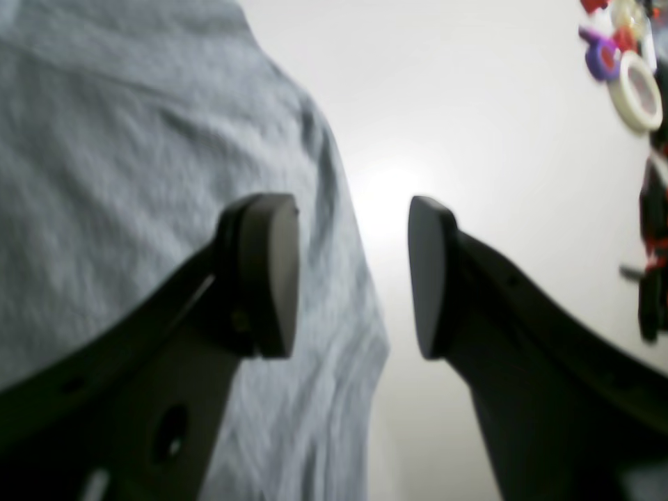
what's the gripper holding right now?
nothing, it looks empty
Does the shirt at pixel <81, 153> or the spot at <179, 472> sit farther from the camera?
The shirt at pixel <81, 153>.
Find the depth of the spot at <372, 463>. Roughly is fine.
~230 mm.
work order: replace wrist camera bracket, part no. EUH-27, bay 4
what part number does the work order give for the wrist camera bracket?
EUH-27
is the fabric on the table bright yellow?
no, the fabric is grey.
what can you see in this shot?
a piece of fabric on a pale surface, two dark gripper fingers, and a blurry cluster of small colourful items at the right edge.
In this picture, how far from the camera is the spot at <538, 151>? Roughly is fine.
~401 mm.
